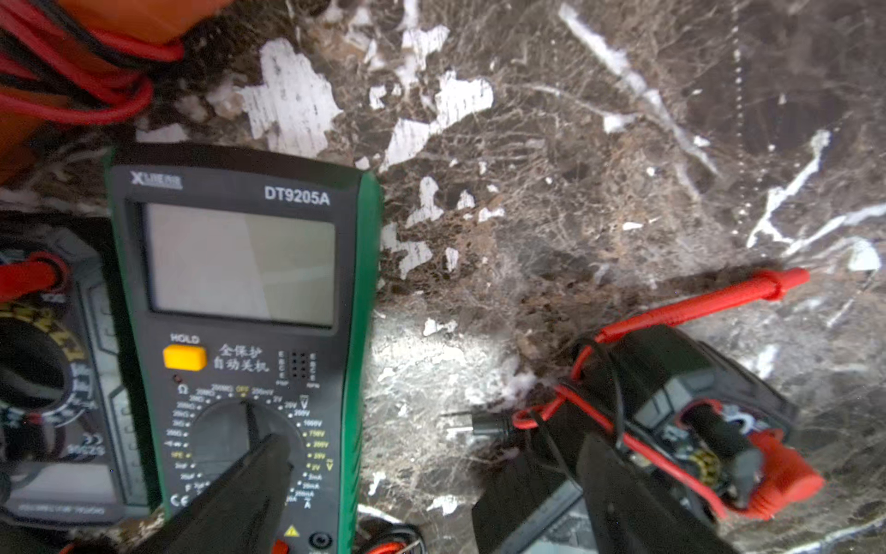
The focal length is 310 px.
1. How far vertically does the green-edged multimeter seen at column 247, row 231 sit from the gripper's forward line, in the gripper's own frame? Tell me briefly.
Looks like 2.2 inches up.
2. After going 0.7 inches forward, am I still short of the green-edged multimeter?
yes
3. Please say if the green-edged multimeter is on the left or right of the tool. Tell me briefly.
Left, I think.
